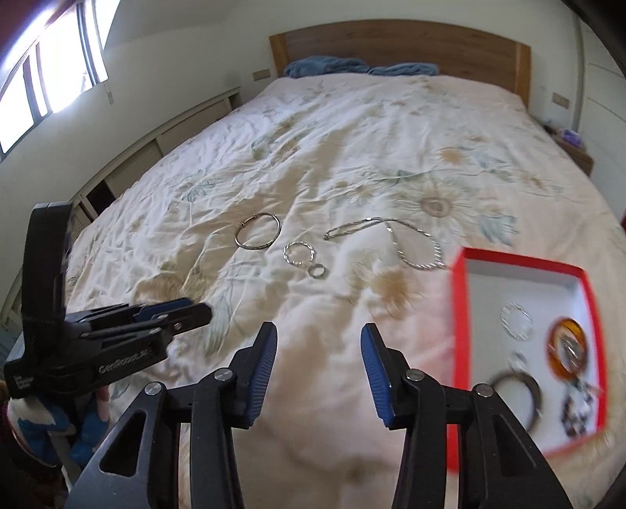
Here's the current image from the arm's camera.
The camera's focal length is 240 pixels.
Q: Report the depth difference of pixel x=209, y=219 with respect to pixel x=452, y=264.
A: 0.101m
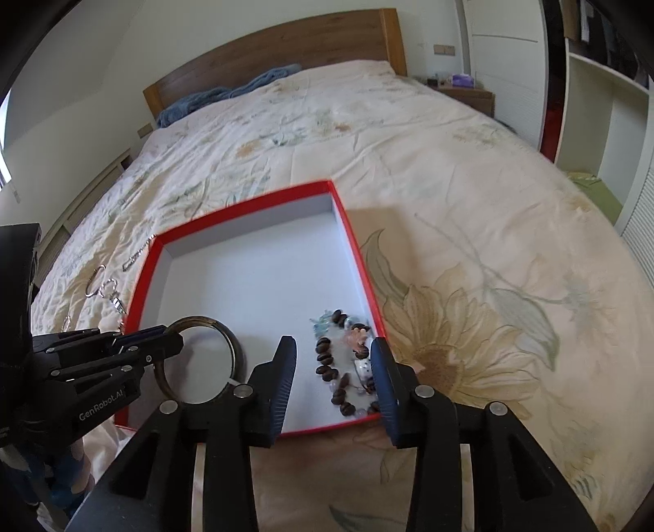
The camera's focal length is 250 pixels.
Q: Report the depth difference of pixel x=172, y=307 with respect to pixel x=170, y=370.
A: 0.047m
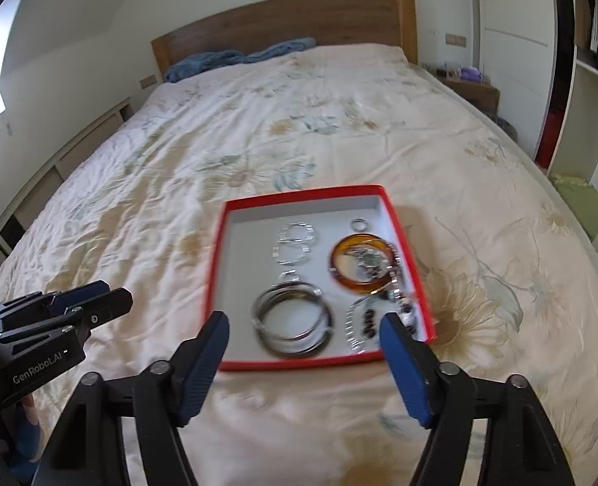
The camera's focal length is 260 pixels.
Q: Report the depth difference of pixel x=252, y=293 with respect to pixel x=418, y=366.
A: 0.210m
